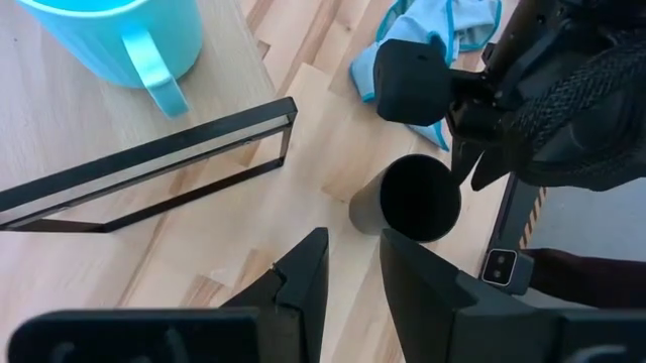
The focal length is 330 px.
Which way should I jog the tool to line it up with the teal mug @ (133, 38), left or right? Left, I think.
how far left-right is the handle @ (155, 76) relative to the hand Looks like 3.4 inches to the left.
The teal mug @ (133, 38): how far in front of the fingers, along the direction the hand points? Still 2.5 inches.
What is the forward (approach-axis) distance from the jaw tips to the handle @ (155, 76)? 2.3 inches.
